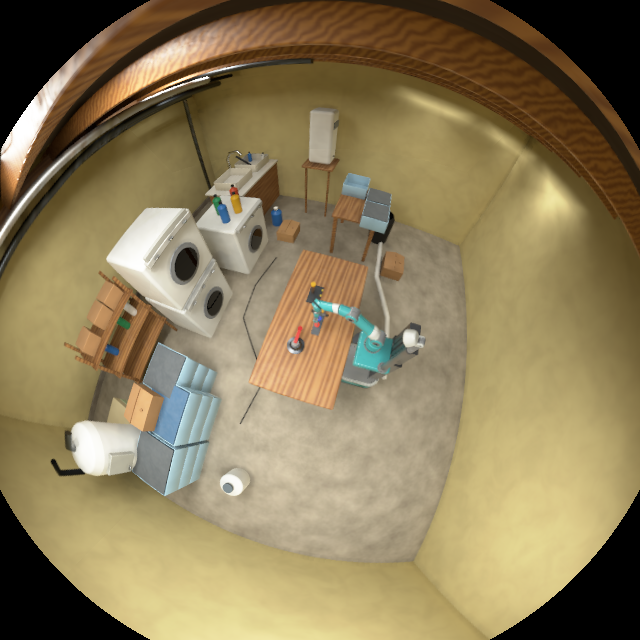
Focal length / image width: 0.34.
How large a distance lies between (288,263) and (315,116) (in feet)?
7.208

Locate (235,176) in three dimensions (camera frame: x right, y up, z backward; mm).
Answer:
(-1368, 2324, -2821)

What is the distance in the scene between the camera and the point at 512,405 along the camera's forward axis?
58.06 inches

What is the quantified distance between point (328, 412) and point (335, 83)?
4.251m

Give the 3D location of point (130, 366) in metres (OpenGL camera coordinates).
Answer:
(-2.415, -0.592, -1.998)

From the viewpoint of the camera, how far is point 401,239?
11.356 feet

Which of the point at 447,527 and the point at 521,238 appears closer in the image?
the point at 447,527

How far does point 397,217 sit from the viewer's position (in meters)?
3.563

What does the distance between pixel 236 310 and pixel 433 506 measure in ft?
12.231

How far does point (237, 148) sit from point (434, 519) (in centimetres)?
654.7

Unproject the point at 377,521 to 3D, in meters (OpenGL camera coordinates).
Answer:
(0.687, -2.406, -1.752)

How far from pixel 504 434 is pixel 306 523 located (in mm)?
2360

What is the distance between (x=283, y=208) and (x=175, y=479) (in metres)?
4.302

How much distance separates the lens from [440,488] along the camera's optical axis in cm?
190.4

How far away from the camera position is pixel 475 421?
196.7 cm

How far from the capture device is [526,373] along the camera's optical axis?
1.420m

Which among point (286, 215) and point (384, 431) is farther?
point (286, 215)

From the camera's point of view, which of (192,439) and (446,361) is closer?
(192,439)

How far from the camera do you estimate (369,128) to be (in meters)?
2.219

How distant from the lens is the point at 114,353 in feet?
5.407

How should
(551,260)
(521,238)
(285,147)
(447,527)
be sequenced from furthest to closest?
1. (285,147)
2. (521,238)
3. (447,527)
4. (551,260)

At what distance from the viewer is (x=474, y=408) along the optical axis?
208.5cm

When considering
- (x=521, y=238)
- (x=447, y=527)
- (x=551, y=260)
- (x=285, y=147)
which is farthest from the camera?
(x=285, y=147)
